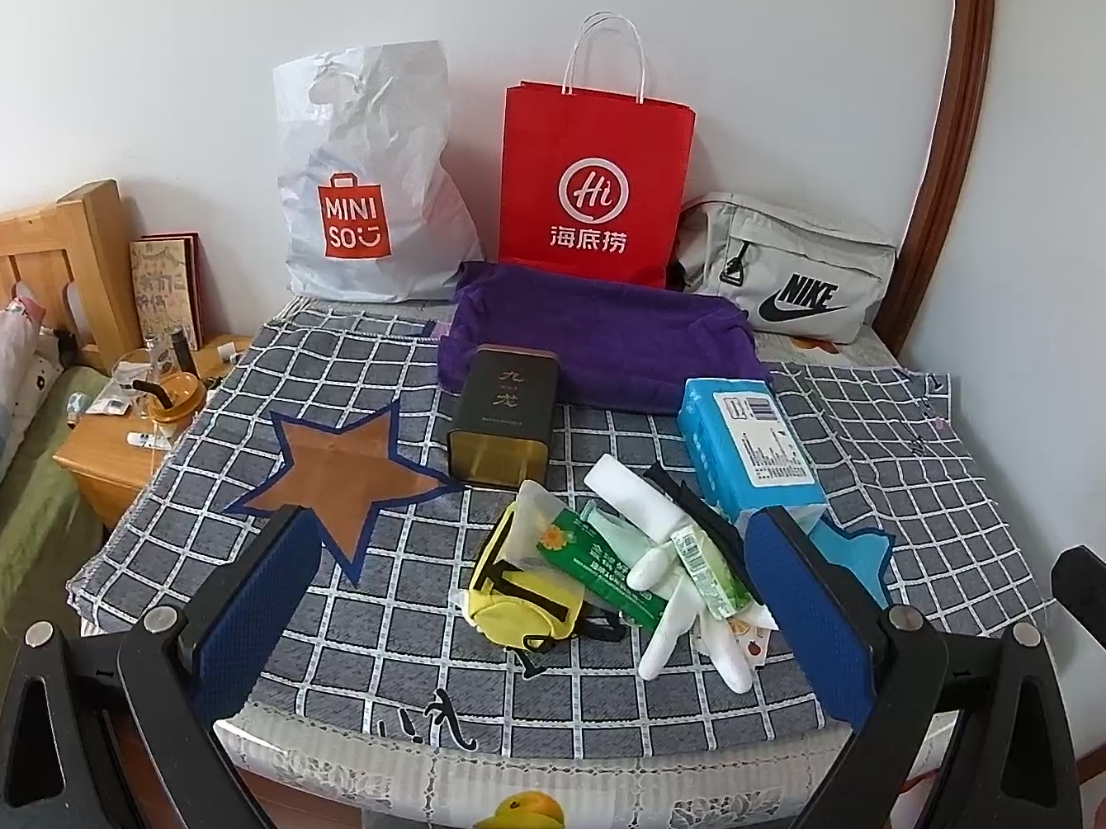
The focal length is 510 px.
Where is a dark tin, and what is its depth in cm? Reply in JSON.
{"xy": [506, 412], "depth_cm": 40.2}
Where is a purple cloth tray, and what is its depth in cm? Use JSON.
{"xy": [597, 333], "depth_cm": 61.8}
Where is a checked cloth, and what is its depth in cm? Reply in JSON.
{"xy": [394, 585], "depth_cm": 32.8}
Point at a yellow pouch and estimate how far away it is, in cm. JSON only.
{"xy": [522, 597], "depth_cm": 29.9}
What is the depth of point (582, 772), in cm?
23.3
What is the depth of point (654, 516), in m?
0.34
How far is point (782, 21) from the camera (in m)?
0.55
